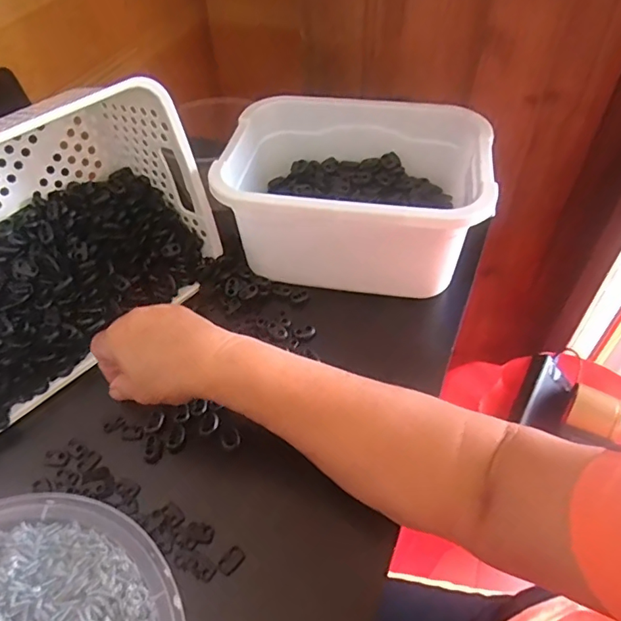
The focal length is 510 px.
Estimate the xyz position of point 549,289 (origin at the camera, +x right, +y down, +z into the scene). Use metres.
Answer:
(0.365, -0.032, 0.771)

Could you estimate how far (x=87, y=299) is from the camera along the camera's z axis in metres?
0.468

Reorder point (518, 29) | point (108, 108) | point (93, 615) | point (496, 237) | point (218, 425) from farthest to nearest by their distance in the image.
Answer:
1. point (496, 237)
2. point (518, 29)
3. point (108, 108)
4. point (218, 425)
5. point (93, 615)

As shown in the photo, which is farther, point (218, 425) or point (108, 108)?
point (108, 108)

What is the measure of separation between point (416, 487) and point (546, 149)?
52.8 cm

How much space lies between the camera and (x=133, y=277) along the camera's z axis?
1.595ft

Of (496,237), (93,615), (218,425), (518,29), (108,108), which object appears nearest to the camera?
(93,615)

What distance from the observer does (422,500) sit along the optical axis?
0.330 m

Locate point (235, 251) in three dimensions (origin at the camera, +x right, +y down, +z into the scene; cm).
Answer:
(-8.1, -6.3, 54.3)

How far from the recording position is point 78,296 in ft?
1.530

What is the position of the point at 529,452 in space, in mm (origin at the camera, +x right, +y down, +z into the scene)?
(129, 84, 298)

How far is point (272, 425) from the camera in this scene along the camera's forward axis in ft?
1.166

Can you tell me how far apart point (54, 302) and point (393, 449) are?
328 mm

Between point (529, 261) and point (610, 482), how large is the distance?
565 mm

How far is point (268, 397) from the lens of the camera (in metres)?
0.349

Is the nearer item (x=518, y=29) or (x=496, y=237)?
(x=518, y=29)

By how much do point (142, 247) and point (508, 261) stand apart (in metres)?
0.546

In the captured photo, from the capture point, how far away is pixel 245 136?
20.58 inches

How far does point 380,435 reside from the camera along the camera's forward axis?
1.100ft

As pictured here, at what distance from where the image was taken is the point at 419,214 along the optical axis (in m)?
0.399

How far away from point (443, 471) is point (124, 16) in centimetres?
70.1

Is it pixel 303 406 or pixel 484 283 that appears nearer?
pixel 303 406

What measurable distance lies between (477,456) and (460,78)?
50.0 centimetres
